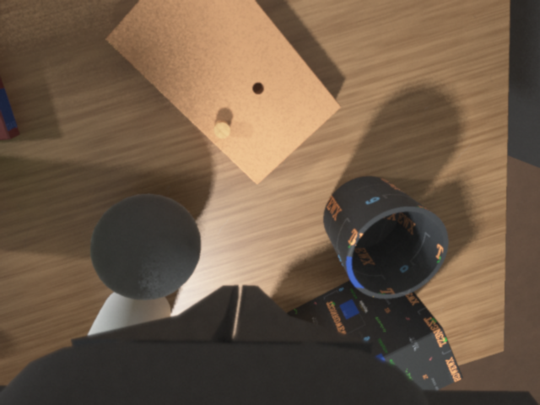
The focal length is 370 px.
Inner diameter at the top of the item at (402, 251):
6 cm
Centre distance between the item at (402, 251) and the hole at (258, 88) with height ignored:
13 cm
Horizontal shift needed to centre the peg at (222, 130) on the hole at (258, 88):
3 cm
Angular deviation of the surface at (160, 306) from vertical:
5°
